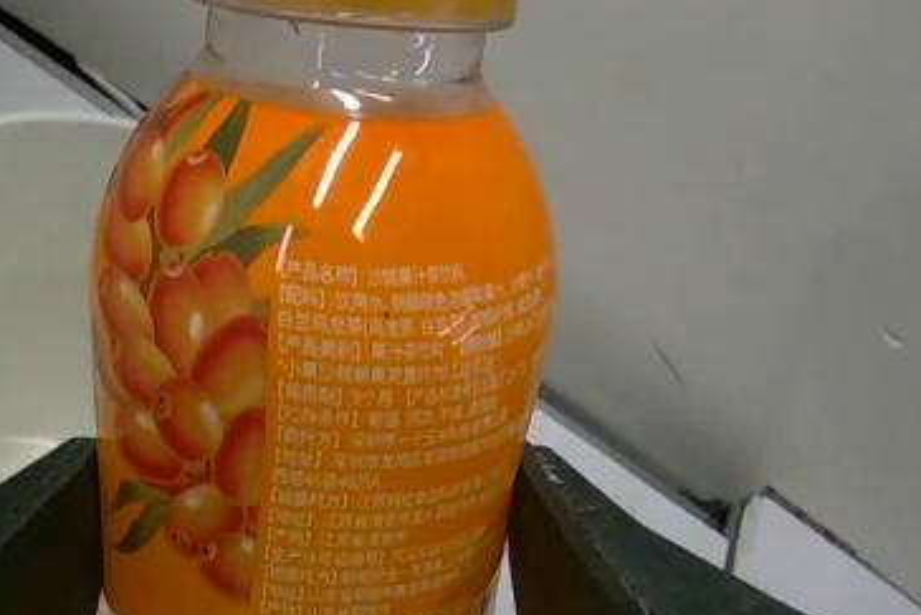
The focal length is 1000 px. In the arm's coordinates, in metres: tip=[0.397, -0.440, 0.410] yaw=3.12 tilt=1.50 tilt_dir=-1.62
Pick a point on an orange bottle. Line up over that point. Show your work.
Orange bottle: pixel (325, 244)
Spot straight below the gripper: (307, 465)
Error right in the picture ≈ -0.019 m
Error up in the picture ≈ -0.001 m
Picture right, in the arm's axes = (cos(yaw), sin(yaw)) = (cos(3.12), sin(3.12)) = (-1.000, 0.022)
Picture up, in the arm's axes = (-sin(yaw), cos(yaw)) = (-0.022, -1.000)
Move = error right · picture right + error up · picture up = -0.019 · (-1.000, 0.022) + (-0.001) · (-0.022, -1.000) = (0.019, 0.001) m
Goal = tip + move = (0.397, -0.440) + (0.019, 0.001) = (0.416, -0.439) m
Length of the move = √(0.019² + 0.001²) = 0.019 m
Lined up already (within 0.02 m)? 0.019 < 0.02, so yes
